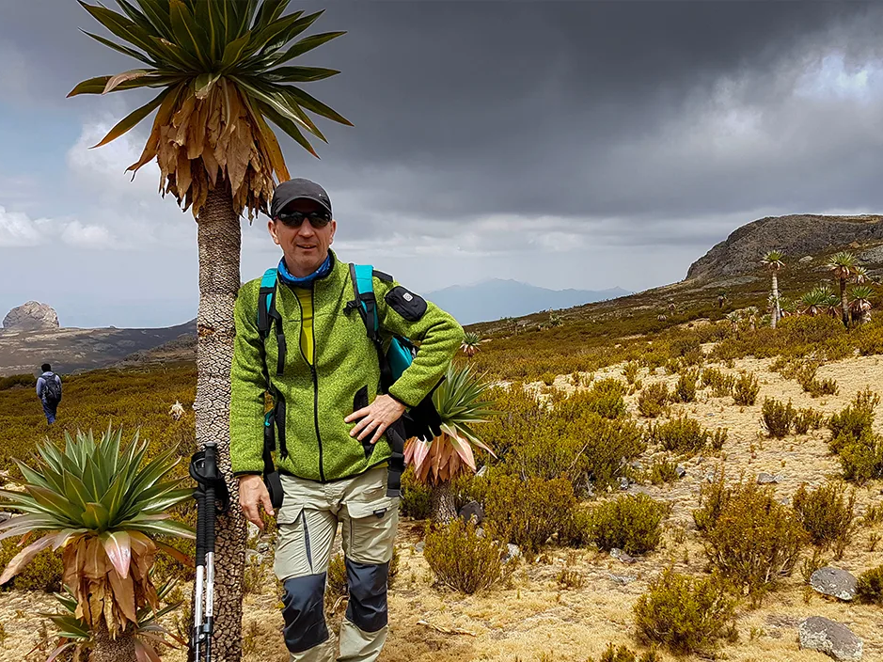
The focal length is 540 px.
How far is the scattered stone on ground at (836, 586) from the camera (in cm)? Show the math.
Edge pixels: (810, 576), (856, 590)
Physical size ≈ 39.7 cm
Size in pixels = √((856 − 810)² + (590 − 576)²) = 48 px
Depth = focal length × physical size ÷ size in pixels = 540 × 39.7 ÷ 48 = 446.6 cm
